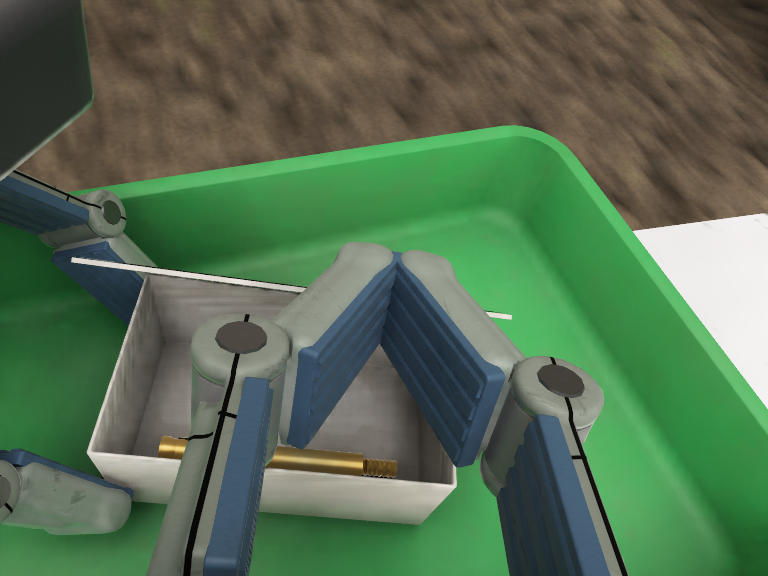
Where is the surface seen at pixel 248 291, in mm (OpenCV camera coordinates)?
(-44, 1, 192)

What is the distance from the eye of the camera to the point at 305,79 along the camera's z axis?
647 millimetres

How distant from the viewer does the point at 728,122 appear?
0.746 meters

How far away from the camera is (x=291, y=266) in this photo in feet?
0.837

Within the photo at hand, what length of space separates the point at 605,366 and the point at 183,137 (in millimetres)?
461

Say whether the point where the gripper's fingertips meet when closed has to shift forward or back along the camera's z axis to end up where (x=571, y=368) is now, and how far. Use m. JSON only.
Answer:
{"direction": "back", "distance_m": 0.027}

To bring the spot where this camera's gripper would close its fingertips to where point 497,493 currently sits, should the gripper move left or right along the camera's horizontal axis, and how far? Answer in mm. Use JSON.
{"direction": "right", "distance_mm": 19}

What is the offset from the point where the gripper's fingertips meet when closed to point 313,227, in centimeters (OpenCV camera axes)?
(-3.1, -3.1, 12.8)

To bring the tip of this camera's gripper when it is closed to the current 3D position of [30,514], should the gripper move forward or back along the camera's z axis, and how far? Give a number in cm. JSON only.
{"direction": "forward", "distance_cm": 2.2}

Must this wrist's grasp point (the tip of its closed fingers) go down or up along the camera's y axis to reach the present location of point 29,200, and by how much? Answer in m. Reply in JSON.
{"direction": "up", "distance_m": 0.029}

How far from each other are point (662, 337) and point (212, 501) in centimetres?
20.6

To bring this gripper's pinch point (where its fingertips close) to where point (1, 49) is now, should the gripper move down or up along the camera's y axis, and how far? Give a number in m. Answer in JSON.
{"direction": "up", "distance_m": 0.030}

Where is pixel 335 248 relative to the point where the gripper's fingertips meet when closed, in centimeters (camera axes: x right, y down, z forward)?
(-2.3, -2.3, 13.7)

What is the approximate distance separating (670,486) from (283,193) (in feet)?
0.622

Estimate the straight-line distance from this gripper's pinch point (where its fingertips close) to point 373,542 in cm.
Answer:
10.7

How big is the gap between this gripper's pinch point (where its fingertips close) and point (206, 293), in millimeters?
90

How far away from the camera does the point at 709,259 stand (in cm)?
30.5

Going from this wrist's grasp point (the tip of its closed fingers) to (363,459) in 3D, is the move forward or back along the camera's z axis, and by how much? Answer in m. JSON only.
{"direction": "forward", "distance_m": 0.073}

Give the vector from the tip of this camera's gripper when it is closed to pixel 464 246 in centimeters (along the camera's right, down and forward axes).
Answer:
(3.7, -2.5, 15.2)

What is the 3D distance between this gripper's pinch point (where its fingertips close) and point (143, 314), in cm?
9.8
